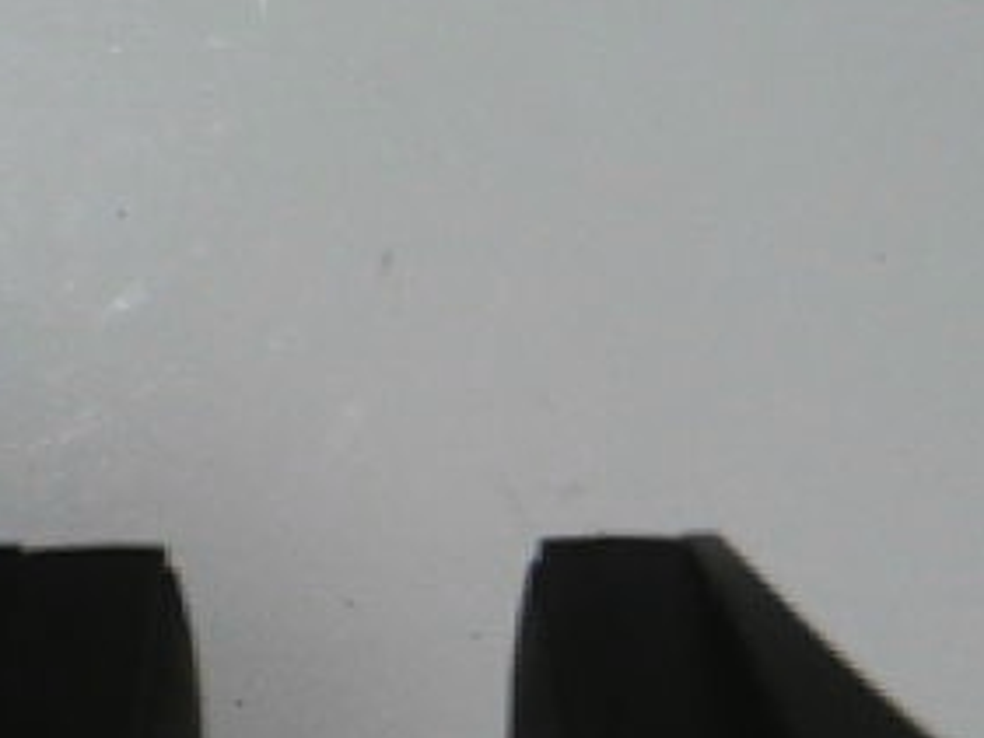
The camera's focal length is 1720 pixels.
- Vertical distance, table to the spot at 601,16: 0.0 cm
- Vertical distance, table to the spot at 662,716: 23.9 cm
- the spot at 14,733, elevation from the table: 24.1 cm
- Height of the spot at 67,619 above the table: 23.2 cm
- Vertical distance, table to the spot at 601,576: 22.8 cm
